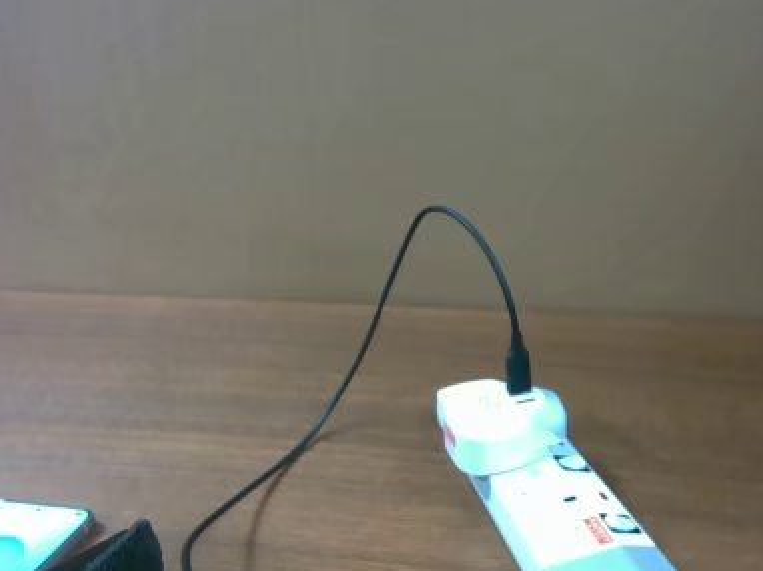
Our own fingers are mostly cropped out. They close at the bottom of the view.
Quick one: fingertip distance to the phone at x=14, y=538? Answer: 365 millimeters.
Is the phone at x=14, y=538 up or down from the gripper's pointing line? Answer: Down.
